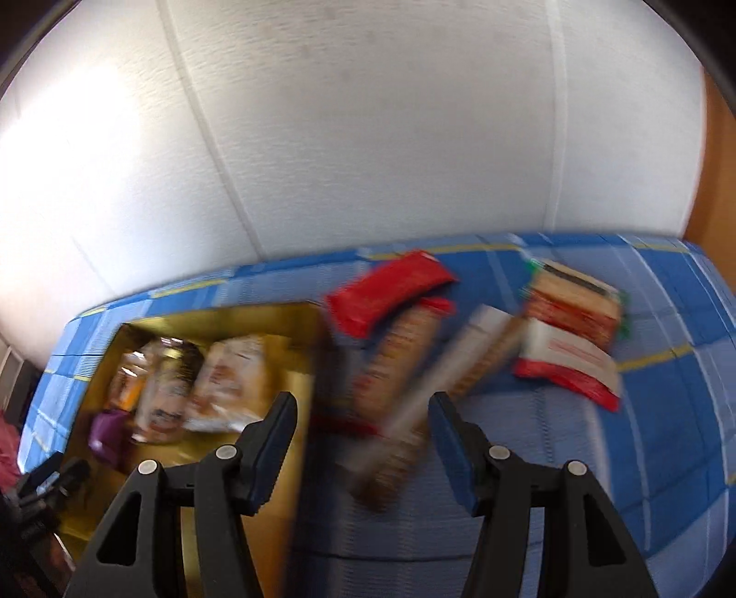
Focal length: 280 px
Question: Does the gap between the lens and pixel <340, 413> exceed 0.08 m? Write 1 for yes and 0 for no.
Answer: 1

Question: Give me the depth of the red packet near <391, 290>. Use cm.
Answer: About 22.6 cm from the camera.

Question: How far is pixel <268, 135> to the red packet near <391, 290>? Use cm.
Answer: ~20.3 cm

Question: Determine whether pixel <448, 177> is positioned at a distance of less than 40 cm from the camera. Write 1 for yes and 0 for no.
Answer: 1

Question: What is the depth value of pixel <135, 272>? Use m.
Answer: Depth: 0.367 m.

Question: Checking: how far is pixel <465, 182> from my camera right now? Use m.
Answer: I'd estimate 0.261 m.

